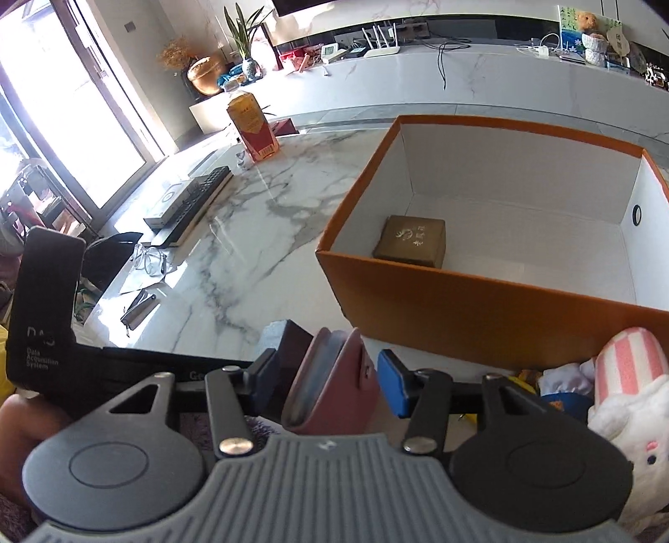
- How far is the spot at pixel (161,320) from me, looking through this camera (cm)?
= 40.5
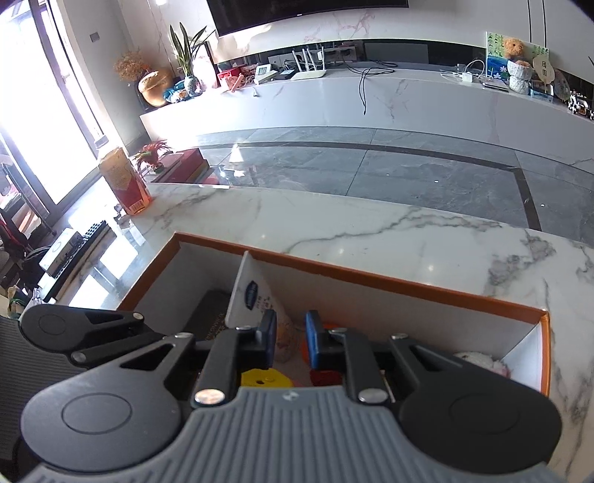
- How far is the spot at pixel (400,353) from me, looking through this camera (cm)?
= 7.7
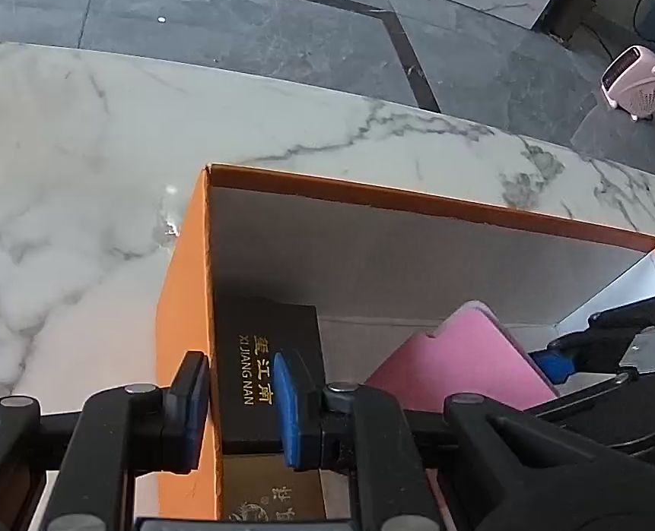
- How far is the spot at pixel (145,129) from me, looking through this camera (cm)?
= 36.1
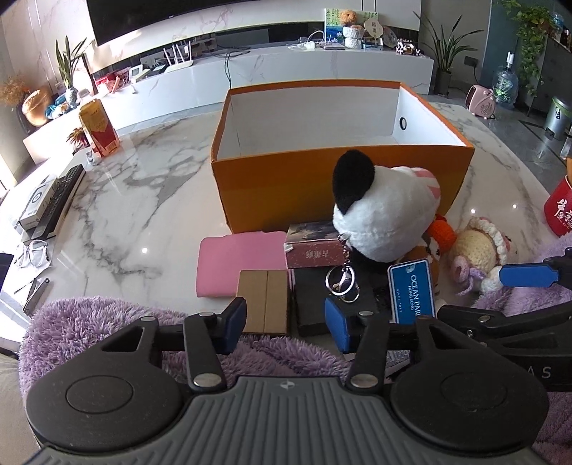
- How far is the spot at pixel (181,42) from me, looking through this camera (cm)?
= 135.7
